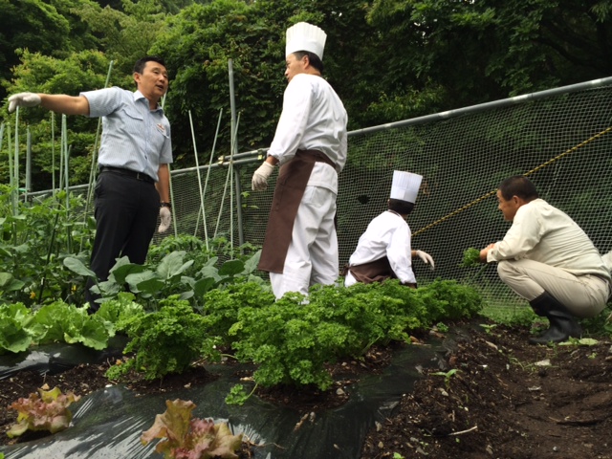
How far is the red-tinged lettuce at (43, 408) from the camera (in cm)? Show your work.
Endpoints: (10, 406), (80, 397)
Physical span ≈ 23.2 cm
Span in pixels = √((80 - 10)² + (406 - 397)²) = 71 px
Focal length ≈ 550 px
Depth = focal length × physical span / span in pixels = 550 × 23.2 / 71 = 179.7 cm
